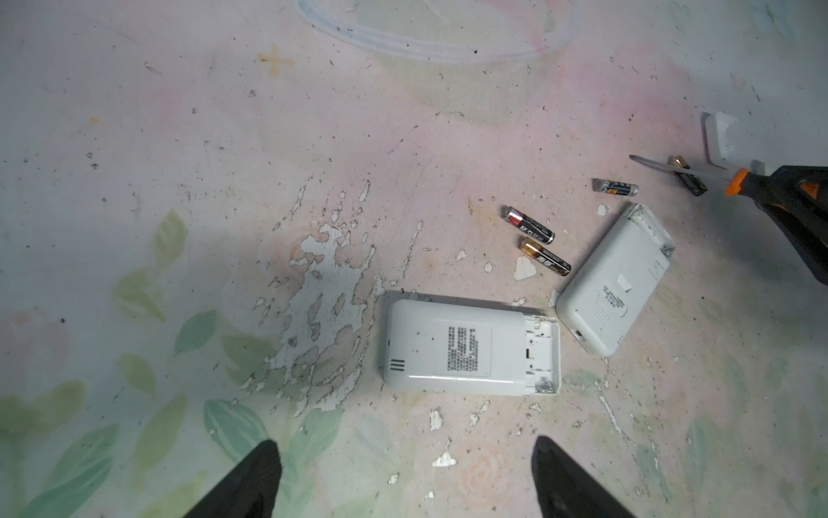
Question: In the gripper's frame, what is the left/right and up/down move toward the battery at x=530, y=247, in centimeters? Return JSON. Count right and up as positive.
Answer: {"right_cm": 10.2, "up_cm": 1.0}

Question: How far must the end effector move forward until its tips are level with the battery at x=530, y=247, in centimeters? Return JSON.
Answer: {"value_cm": 15.1}

